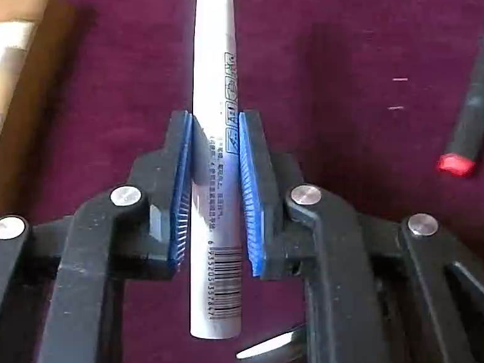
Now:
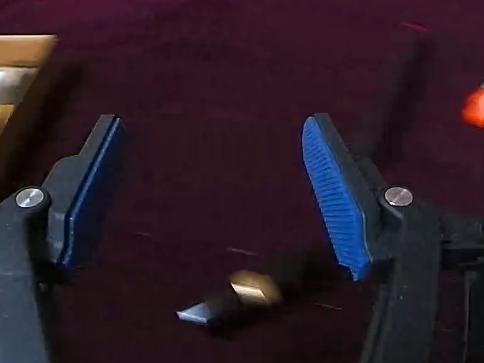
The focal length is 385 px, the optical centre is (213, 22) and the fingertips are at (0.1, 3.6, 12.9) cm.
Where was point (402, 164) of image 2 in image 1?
out of view
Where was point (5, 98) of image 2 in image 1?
[11, 62]
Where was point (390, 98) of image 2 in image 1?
out of view
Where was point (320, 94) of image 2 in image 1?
[395, 13]
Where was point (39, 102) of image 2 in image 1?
[48, 62]
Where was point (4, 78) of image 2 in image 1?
[8, 38]
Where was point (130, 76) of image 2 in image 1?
[145, 10]
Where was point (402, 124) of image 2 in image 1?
out of view
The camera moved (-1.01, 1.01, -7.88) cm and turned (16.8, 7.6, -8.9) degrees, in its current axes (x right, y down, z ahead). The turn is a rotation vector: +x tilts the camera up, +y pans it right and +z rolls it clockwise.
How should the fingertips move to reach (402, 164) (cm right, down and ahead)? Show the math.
In image 1: out of view, so can't triangulate
Depth by eye ≈ 19.1 cm
Right of the camera ≈ 10.8 cm
Down from the camera ≈ 8.2 cm
Offset = (right, down, depth) - fingertips = (10.8, 8.2, 19.1) - (0.1, 3.6, 12.9) = (10.7, 4.6, 6.2) cm
Would the fingertips close on that exact spot? no
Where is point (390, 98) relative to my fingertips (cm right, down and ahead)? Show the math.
In image 1: out of view, so can't triangulate
Depth by eye ≈ 23.0 cm
Right of the camera ≈ 11.6 cm
Down from the camera ≈ 5.0 cm
Offset = (right, down, depth) - fingertips = (11.6, 5.0, 23.0) - (0.1, 3.6, 12.9) = (11.5, 1.4, 10.1) cm
Would the fingertips close on that exact spot? no
